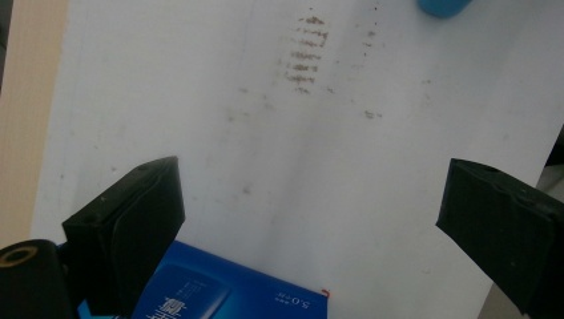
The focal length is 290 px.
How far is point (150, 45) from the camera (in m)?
0.30
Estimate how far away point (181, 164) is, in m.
0.31
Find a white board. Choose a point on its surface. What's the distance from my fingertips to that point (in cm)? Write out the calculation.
Where the fingertips would meet: at (306, 178), depth ~ 11.4 cm
White board: at (314, 101), depth ~ 28.2 cm
Forward = object depth - fingertip depth = 28.2 - 11.4 = 16.8 cm
Right of the fingertips ~ 2.2 cm
Down from the fingertips ~ -6.4 cm
Straight-line distance = sqrt(forward**2 + right**2 + down**2) = sqrt(16.8**2 + 2.2**2 + (-6.4)**2) = 18.1 cm
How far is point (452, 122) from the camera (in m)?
0.27
